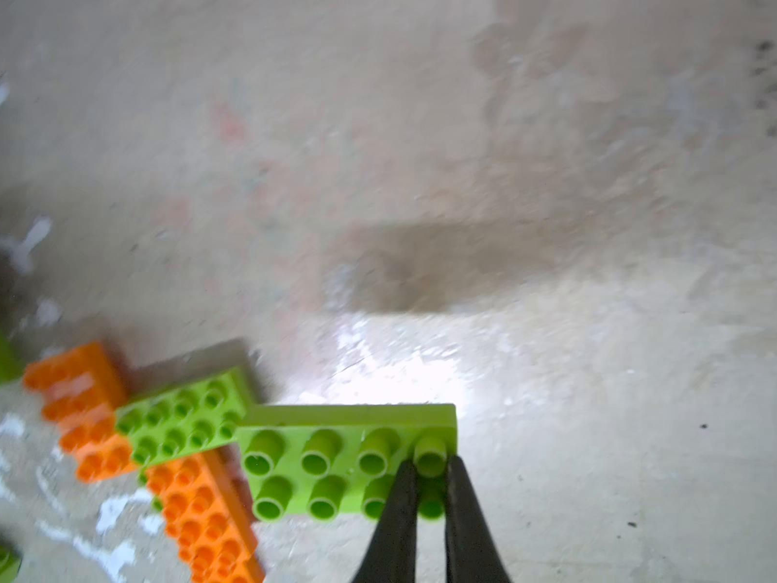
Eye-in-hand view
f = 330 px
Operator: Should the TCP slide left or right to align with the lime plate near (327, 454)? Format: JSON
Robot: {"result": "left"}
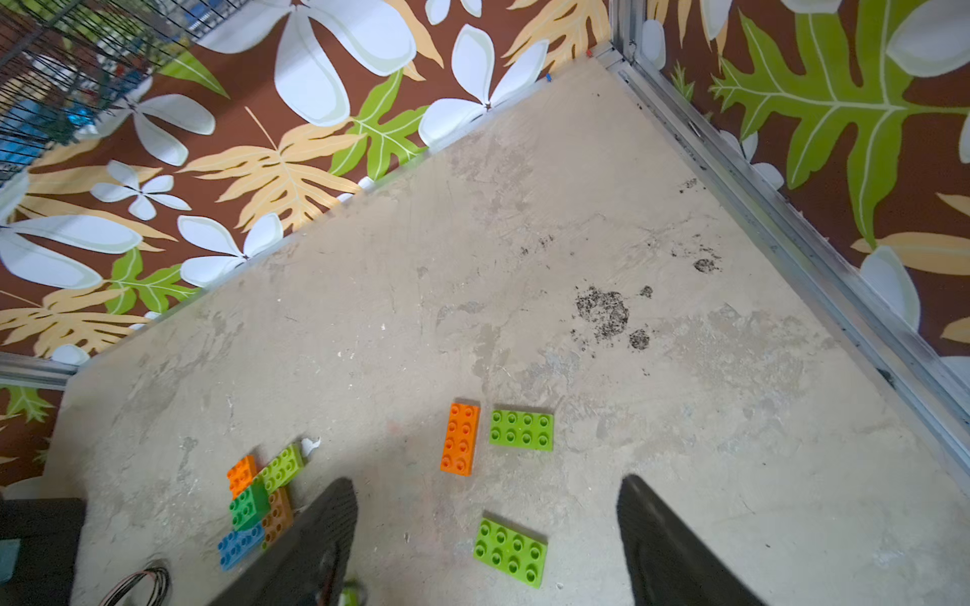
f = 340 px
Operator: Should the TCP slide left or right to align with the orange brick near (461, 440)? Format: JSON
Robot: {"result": "left"}
